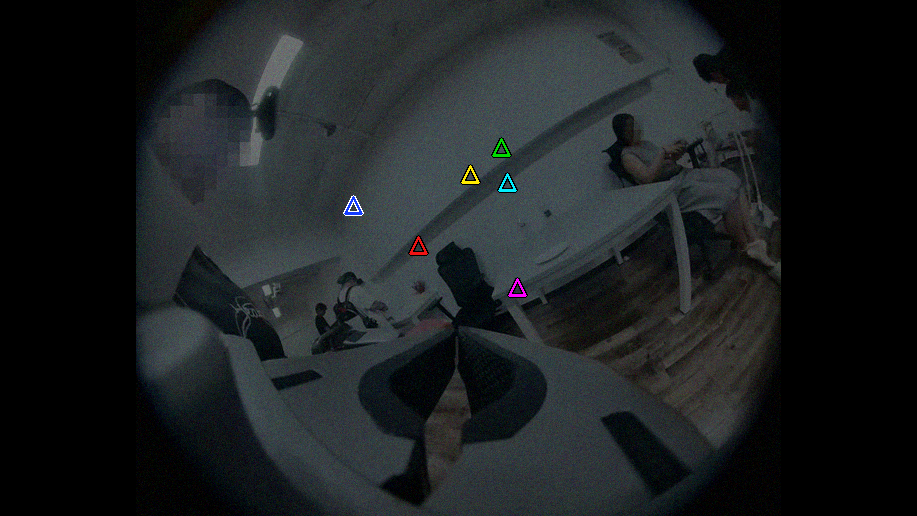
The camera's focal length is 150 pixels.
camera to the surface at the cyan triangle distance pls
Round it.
1.4 m
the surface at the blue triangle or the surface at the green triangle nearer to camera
the surface at the green triangle
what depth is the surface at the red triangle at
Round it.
2.0 m
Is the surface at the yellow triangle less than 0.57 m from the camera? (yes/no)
no
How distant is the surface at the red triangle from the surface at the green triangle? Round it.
1.5 m
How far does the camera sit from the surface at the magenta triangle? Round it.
0.6 m
